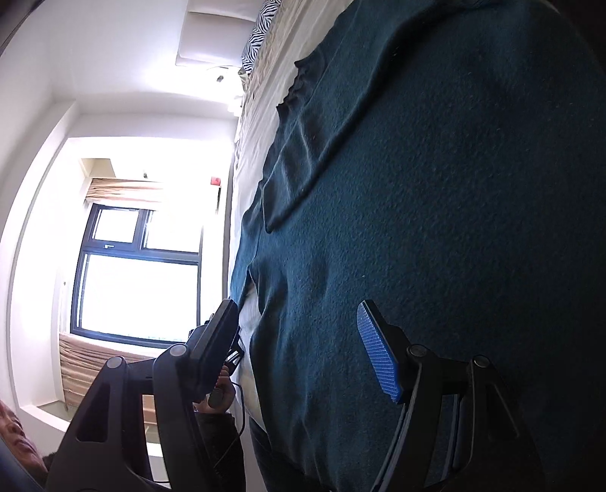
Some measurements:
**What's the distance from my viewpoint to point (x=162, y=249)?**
91.9 in.

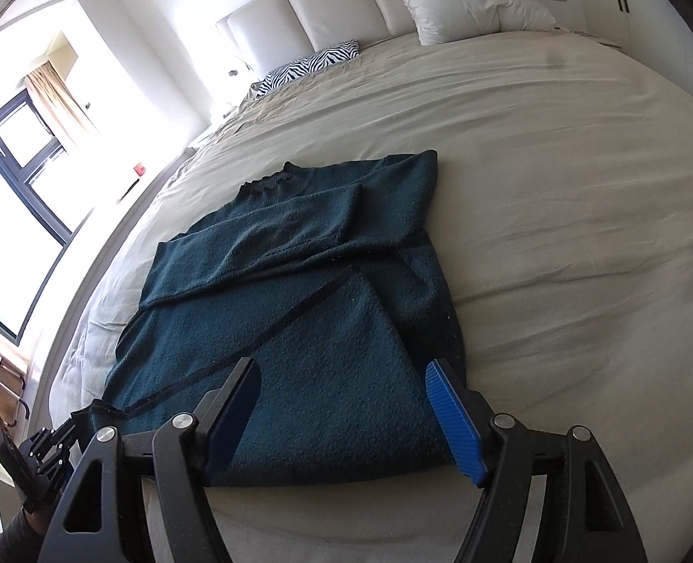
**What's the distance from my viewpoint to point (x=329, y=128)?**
18.9 in.

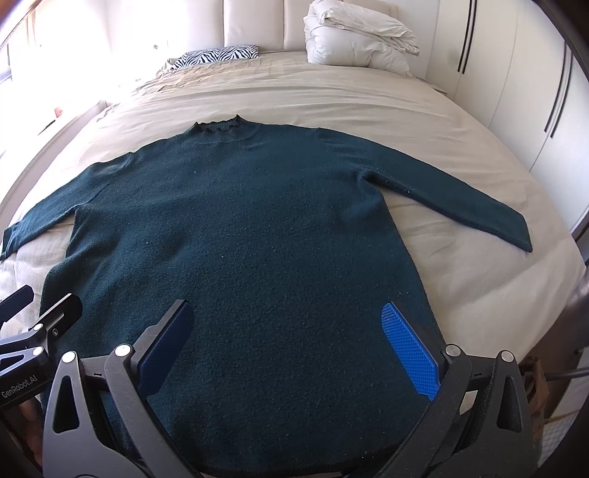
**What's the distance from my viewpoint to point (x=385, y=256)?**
8.7 in.

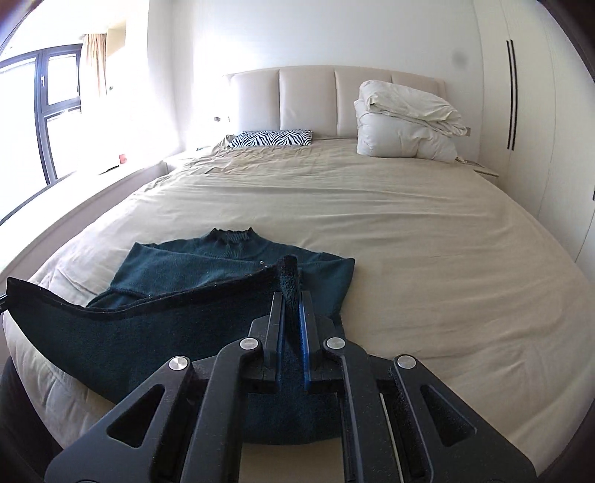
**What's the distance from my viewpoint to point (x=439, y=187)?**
28.2 in.

